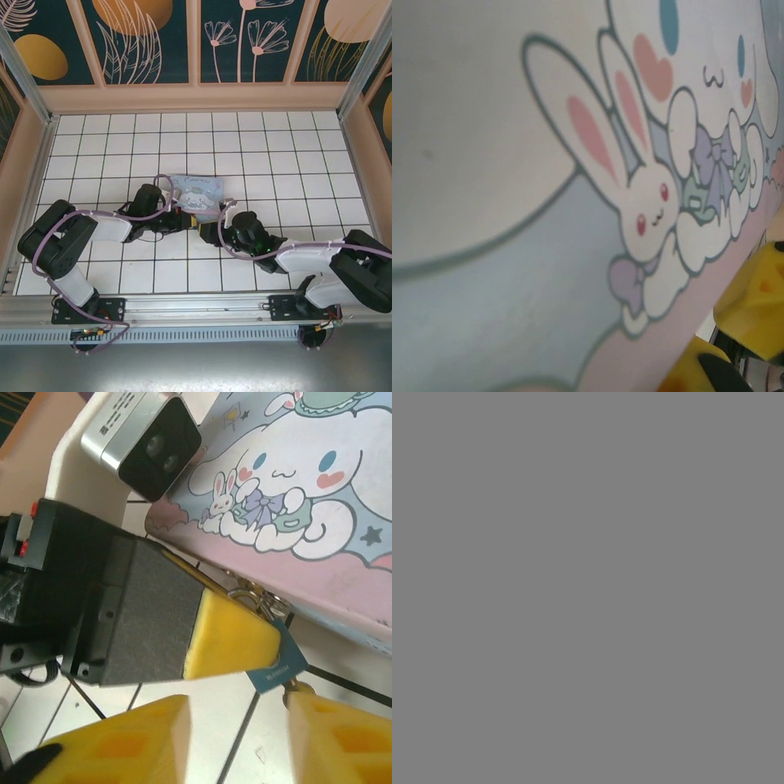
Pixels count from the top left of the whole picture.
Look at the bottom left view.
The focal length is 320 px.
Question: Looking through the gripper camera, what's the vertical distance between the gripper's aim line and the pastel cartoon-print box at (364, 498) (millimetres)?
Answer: 54 millimeters up

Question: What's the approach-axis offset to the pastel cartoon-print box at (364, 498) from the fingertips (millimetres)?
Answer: Approx. 32 millimeters

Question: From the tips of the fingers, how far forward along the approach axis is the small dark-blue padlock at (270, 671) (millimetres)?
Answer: Approx. 39 millimeters

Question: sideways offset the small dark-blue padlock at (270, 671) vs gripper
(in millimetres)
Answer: 14 millimeters right

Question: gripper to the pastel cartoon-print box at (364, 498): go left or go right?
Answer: Right

